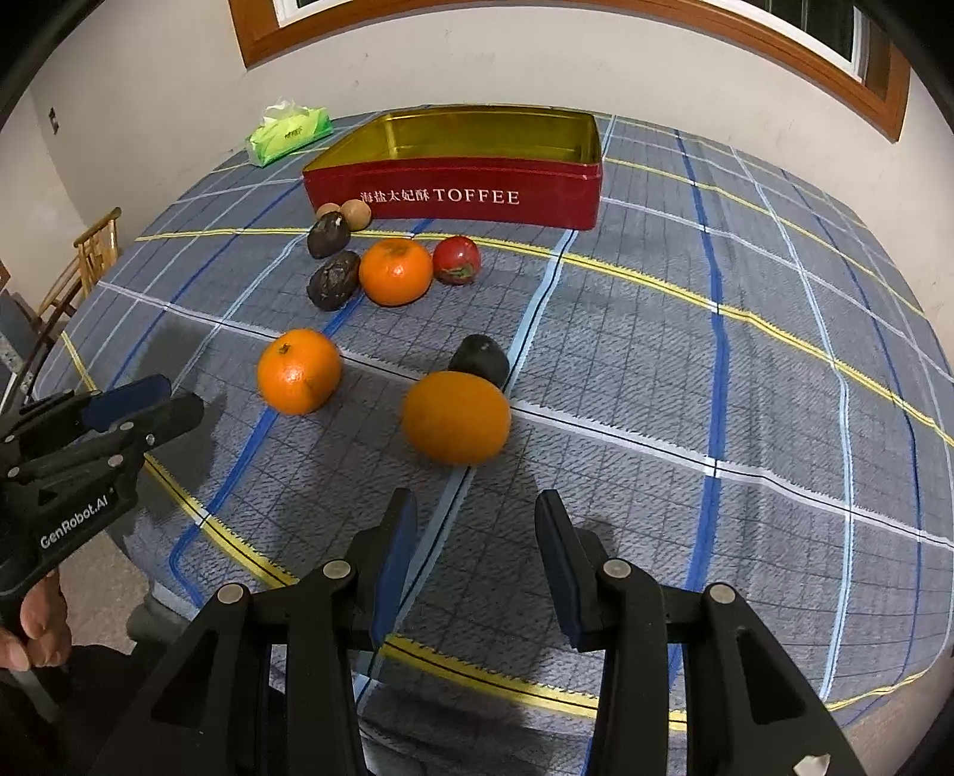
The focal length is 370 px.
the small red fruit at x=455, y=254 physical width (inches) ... 1.0
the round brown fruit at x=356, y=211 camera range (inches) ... 9.2
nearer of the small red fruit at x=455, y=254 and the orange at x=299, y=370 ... orange
